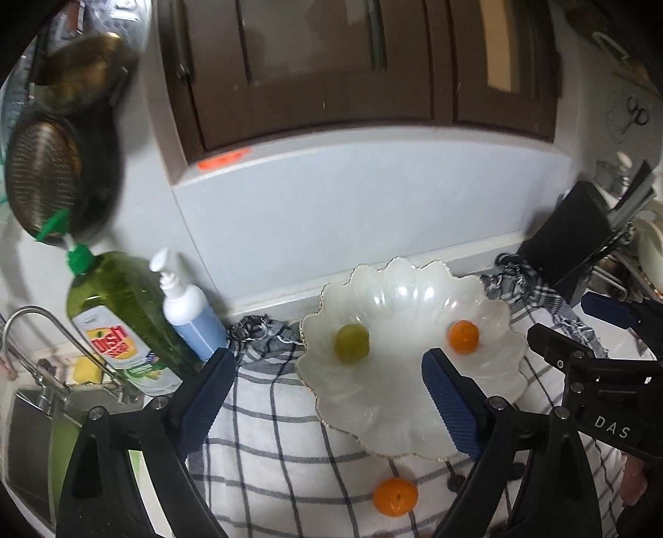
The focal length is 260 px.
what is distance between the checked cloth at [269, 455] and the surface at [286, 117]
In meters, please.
0.426 meters or so.
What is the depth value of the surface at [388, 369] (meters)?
Approximately 0.316 meters.
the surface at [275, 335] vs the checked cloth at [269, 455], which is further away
It would be the surface at [275, 335].
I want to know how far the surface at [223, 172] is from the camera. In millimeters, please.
Around 249 millimeters.
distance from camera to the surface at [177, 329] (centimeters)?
Its depth is about 28.0 centimeters.
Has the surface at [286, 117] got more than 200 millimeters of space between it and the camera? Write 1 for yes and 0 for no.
1
